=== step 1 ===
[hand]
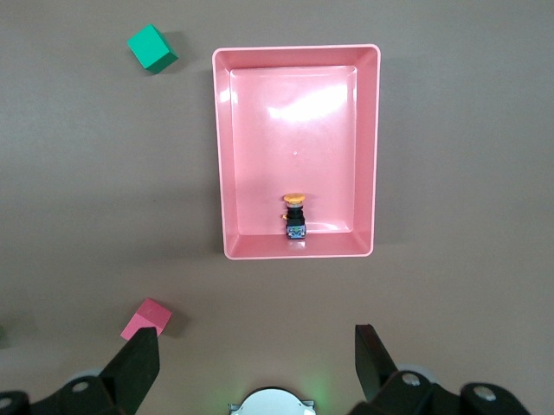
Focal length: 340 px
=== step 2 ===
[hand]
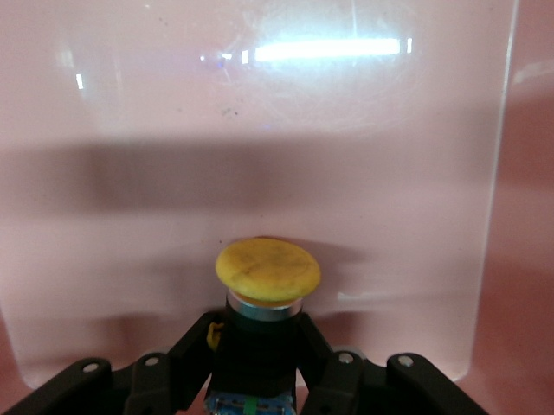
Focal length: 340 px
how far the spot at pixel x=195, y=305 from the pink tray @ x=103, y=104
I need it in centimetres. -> 9.3 centimeters
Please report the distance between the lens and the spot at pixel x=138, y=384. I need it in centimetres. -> 9.8 centimeters
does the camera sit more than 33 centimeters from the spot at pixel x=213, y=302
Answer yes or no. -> no
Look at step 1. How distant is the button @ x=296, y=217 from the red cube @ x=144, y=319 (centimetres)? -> 34.4 centimeters
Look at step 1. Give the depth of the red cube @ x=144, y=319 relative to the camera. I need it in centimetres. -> 62.7 centimeters
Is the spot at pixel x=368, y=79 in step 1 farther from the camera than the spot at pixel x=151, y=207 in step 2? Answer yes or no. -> yes
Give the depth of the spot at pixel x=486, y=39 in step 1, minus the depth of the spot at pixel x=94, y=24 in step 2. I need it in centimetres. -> 43.9 centimeters
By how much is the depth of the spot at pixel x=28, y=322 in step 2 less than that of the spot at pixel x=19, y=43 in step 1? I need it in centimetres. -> 40.8 centimeters
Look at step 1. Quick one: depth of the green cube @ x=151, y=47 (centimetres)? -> 52.1 centimeters
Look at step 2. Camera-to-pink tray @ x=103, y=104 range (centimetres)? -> 12.9 centimeters
